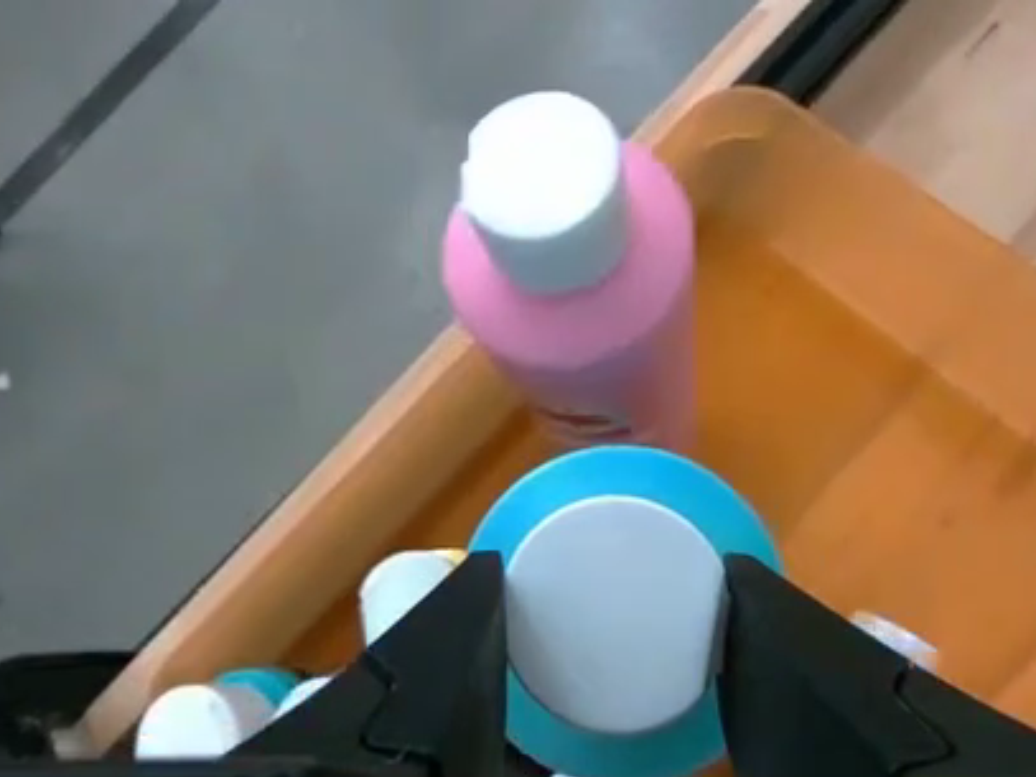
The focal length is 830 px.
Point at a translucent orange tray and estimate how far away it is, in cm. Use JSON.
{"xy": [1019, 487], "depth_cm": 25.7}
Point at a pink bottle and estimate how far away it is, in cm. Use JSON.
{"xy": [571, 217], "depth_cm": 12.8}
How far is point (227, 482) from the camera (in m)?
1.27
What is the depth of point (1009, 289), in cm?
21.9
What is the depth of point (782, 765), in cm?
8.1
